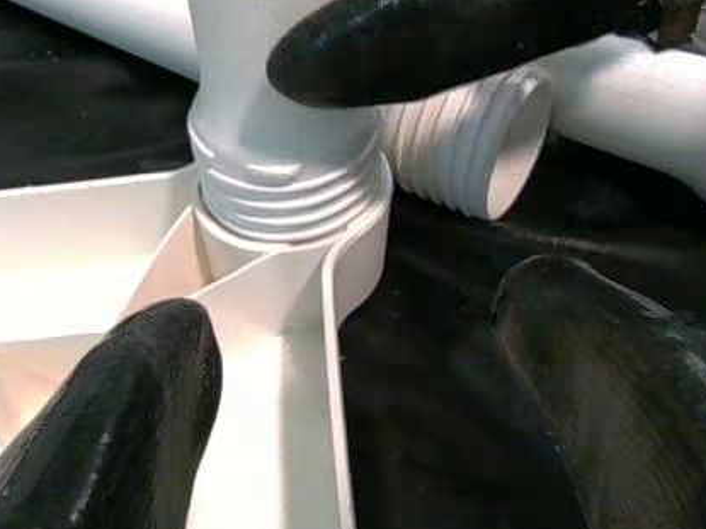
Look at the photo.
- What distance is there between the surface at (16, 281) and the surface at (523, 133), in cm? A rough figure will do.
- 17 centimetres
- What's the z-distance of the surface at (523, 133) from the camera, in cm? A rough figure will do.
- 22 centimetres
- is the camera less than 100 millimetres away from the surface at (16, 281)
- no
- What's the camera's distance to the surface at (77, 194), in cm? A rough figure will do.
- 21 centimetres
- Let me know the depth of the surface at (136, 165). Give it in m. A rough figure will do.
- 0.27 metres
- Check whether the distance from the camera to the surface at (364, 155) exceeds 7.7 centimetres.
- yes
